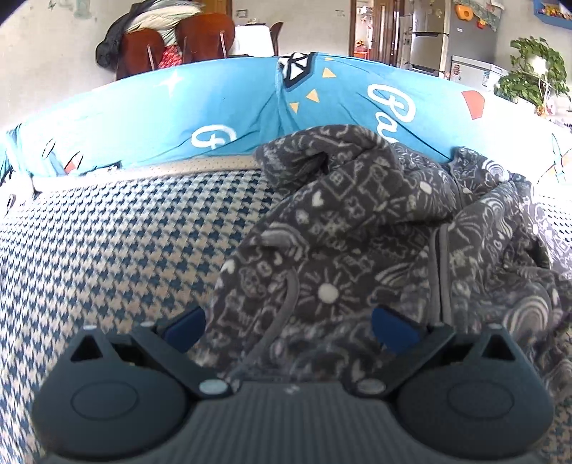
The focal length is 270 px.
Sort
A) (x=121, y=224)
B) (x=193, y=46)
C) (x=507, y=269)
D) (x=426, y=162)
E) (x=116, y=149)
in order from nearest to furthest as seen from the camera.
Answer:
(x=507, y=269) → (x=121, y=224) → (x=426, y=162) → (x=116, y=149) → (x=193, y=46)

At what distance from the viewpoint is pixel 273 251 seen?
230 mm

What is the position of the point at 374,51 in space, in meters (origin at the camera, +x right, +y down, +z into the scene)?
(1.407, -3.333, 3.491)

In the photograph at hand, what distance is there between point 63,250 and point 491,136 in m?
0.73

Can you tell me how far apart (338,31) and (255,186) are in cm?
405.2

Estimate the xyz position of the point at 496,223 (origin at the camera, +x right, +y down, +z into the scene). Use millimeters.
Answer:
(240, -26, 245)

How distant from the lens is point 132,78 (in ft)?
1.15

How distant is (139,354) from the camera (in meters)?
0.08

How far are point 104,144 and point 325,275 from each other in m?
0.47

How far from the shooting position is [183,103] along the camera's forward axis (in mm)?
365

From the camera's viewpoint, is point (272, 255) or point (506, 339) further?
point (272, 255)

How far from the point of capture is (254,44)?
1390 millimetres

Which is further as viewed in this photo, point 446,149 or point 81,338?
point 446,149

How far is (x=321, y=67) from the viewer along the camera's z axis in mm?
345

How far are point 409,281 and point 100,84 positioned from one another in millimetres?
1832

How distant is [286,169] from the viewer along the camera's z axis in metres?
0.26

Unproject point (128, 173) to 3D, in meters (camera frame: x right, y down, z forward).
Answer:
(-0.283, -0.125, 0.386)

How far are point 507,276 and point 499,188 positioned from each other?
13.2 cm

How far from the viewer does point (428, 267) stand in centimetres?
18.2

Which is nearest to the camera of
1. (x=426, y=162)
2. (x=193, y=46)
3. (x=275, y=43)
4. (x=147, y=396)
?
(x=147, y=396)

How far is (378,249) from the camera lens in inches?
9.87

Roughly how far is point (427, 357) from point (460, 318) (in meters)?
0.09

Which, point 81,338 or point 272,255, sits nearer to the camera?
point 81,338
